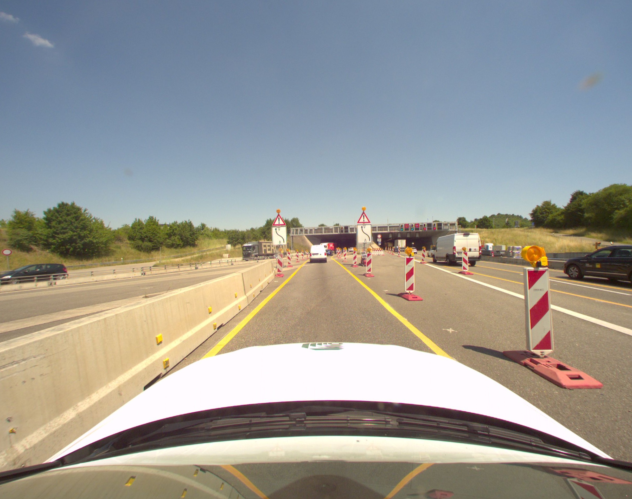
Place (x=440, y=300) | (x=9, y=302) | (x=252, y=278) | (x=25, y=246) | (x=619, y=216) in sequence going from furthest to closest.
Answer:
(x=619, y=216) → (x=25, y=246) → (x=9, y=302) → (x=252, y=278) → (x=440, y=300)

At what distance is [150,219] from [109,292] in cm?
6071

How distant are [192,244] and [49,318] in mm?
75408

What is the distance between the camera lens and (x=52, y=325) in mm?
5434

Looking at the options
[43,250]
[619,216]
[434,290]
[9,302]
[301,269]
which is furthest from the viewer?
[619,216]

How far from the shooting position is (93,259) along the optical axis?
45390 millimetres

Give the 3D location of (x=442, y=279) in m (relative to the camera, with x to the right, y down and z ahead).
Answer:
(5.99, 1.41, 11.88)

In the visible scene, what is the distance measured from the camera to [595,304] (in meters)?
6.62

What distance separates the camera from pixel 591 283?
10521mm

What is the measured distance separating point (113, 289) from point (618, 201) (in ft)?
267

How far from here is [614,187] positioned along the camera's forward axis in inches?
2001

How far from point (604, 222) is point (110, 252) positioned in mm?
100853

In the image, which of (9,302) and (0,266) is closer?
(9,302)

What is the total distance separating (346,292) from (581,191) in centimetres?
9661

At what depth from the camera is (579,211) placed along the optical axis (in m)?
63.6

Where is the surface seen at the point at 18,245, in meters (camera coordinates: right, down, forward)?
(-43.30, -0.64, 37.30)

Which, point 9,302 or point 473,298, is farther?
point 9,302

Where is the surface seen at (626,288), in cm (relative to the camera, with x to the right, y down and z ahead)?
(1154, 144, 922)

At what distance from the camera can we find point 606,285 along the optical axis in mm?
10059

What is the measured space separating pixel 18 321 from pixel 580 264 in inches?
799

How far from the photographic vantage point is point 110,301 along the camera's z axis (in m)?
8.18

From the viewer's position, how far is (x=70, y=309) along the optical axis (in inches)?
280
